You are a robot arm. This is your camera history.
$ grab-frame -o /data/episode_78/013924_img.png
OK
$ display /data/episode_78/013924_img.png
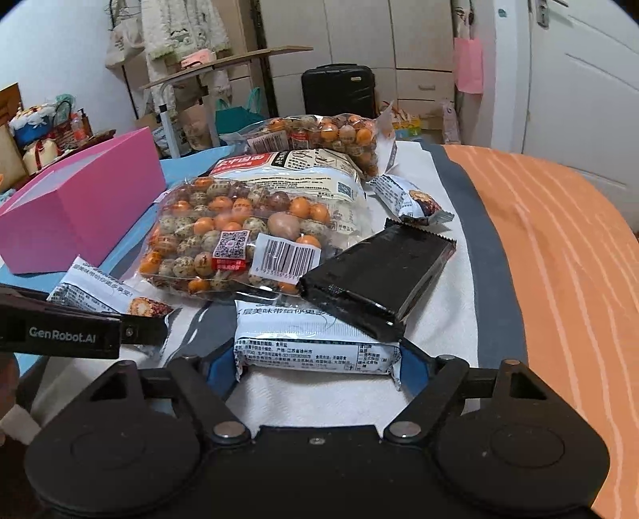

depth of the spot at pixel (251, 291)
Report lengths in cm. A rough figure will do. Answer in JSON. {"estimate_cm": 18}
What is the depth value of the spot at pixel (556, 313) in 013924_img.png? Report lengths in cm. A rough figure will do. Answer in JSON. {"estimate_cm": 14}
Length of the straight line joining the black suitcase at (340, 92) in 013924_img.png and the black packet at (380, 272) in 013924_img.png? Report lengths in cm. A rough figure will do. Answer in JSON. {"estimate_cm": 144}
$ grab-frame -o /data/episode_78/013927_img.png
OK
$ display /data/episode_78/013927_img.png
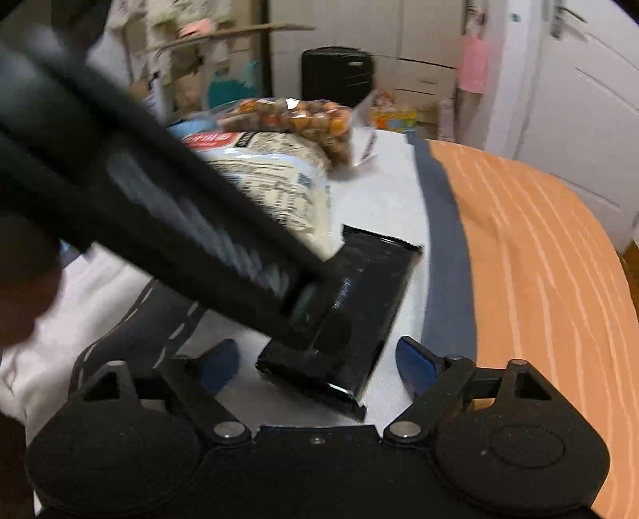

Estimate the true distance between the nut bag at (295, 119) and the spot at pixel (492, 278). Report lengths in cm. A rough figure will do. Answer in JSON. {"estimate_cm": 22}
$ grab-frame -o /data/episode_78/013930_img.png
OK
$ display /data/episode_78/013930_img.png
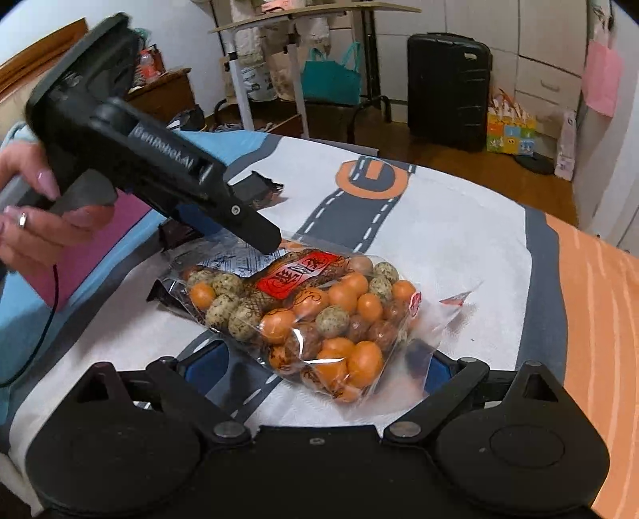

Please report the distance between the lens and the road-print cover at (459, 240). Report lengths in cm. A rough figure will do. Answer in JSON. {"estimate_cm": 21}
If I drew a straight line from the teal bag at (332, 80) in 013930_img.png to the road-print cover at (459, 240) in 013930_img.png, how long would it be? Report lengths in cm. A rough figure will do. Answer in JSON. {"estimate_cm": 129}
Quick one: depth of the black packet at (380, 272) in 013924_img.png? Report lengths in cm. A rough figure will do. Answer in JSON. {"estimate_cm": 15}
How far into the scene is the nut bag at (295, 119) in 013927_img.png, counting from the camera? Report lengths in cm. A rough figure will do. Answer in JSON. {"estimate_cm": 25}
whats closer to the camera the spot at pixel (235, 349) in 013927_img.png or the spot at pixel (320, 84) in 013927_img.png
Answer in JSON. {"estimate": "spot at pixel (235, 349) in 013927_img.png"}
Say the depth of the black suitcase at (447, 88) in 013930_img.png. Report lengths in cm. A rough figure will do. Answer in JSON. {"estimate_cm": 99}
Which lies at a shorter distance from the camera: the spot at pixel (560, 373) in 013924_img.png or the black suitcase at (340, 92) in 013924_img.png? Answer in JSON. {"estimate": "spot at pixel (560, 373) in 013924_img.png"}
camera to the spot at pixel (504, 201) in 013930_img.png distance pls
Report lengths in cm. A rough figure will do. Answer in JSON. {"estimate_cm": 25}
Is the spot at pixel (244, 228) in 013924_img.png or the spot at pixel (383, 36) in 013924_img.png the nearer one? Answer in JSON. {"estimate": "spot at pixel (244, 228) in 013924_img.png"}
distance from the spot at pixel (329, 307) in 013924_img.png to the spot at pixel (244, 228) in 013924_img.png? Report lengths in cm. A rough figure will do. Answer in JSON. {"estimate_cm": 8}
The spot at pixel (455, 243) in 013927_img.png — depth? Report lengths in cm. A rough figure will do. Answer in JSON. {"estimate_cm": 21}
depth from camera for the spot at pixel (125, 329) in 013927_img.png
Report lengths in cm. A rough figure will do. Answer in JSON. {"estimate_cm": 15}
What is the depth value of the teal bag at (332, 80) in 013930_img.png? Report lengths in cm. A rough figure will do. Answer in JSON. {"estimate_cm": 116}
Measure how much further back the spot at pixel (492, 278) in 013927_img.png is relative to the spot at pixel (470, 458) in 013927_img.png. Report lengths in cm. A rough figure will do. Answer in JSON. {"estimate_cm": 14}
